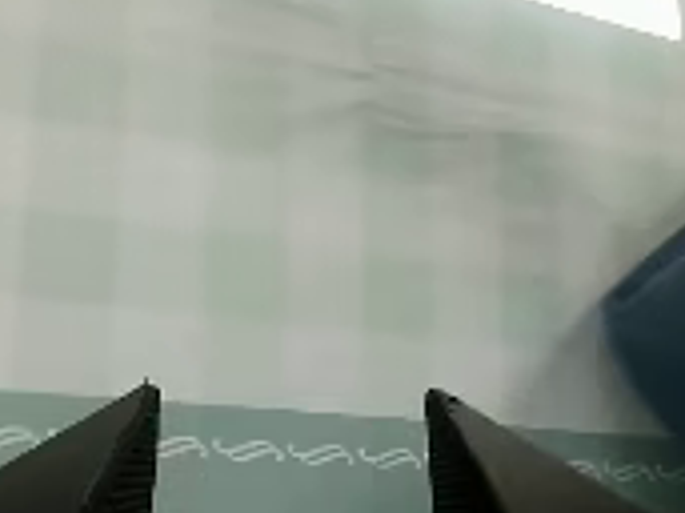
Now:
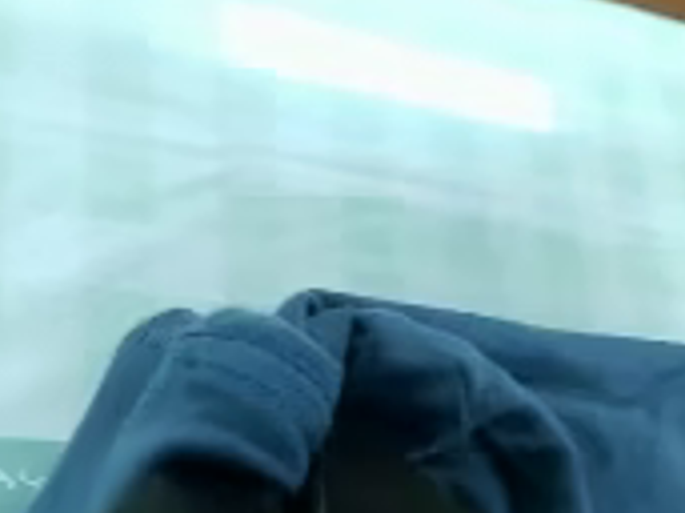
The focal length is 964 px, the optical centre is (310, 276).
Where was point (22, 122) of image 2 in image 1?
[143, 18]
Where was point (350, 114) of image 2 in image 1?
[518, 23]
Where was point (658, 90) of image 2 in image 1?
out of view
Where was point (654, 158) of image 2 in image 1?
out of view
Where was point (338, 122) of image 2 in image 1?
[503, 32]
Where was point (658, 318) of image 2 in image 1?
out of view
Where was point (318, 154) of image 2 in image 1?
[479, 70]
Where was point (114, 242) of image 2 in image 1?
[243, 167]
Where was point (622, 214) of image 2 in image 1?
out of view
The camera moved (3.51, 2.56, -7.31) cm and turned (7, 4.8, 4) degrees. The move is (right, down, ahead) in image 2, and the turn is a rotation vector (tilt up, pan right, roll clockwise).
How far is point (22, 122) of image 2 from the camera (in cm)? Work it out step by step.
Match in image 1: (143, 18)
Lens distortion: small
Without the rotation = (143, 18) rotated by (-7, -4.8, -4) degrees = (50, 152)
Parallax in y = 152 - 122 = 30 px
Pixels from centre = 152 - 276 = -124 px
Depth = (focal length * move down - pixels from centre * move ahead) / parallax = (964 * 2.56 - (-124) * (-7.31)) / 30 = (2467.84 - 906.44) / 30 = 1561.4 / 30 = 52.0 cm
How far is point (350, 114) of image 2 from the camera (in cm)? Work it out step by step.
Match in image 1: (518, 23)
Lens distortion: small
Without the rotation = (518, 23) rotated by (-7, -4.8, -4) degrees = (417, 138)
Parallax in x = 417 - 350 = 67 px
Pixels from centre = 417 - 310 = 107 px
Depth = (focal length * move right - pixels from centre * move ahead) / parallax = (964 * 3.51 - 107 * (-7.31)) / 67 = (3383.64 - (-782.17)) / 67 = 4165.81 / 67 = 62.2 cm
